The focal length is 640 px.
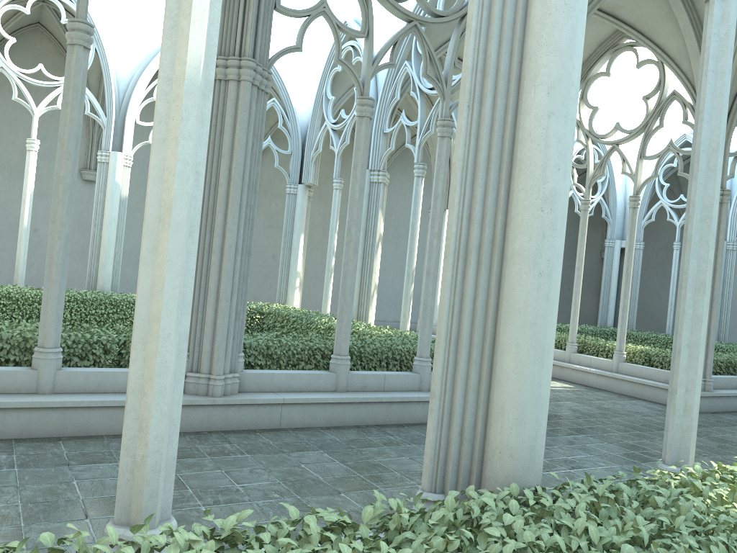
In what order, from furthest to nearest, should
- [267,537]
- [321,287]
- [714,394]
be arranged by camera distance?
[321,287]
[714,394]
[267,537]

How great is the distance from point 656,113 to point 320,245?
11799mm

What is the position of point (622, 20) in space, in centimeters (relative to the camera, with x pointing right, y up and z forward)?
(492, 496, 1238)

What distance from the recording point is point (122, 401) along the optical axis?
635cm

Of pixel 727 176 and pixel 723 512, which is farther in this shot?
pixel 727 176

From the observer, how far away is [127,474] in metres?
2.36

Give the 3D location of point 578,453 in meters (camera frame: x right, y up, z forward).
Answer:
(2.46, -2.07, 7.49)

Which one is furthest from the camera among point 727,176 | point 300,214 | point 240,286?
point 300,214

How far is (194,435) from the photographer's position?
21.8 ft

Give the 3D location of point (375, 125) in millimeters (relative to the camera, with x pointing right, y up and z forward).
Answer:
(142, 3140, 13289)

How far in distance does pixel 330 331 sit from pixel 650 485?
954cm

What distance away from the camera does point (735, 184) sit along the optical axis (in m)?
20.5

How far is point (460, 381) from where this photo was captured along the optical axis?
3.05m

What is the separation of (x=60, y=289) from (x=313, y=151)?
1036cm

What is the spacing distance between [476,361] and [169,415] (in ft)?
4.69

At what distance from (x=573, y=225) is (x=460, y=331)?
2660cm

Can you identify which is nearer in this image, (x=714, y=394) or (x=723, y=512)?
(x=723, y=512)

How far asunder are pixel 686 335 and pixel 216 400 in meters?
4.69

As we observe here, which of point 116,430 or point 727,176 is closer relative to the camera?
point 116,430

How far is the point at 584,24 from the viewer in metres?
3.02

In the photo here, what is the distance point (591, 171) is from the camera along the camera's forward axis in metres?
14.5

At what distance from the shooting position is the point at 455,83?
1116cm

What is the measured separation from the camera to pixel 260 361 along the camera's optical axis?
785 centimetres
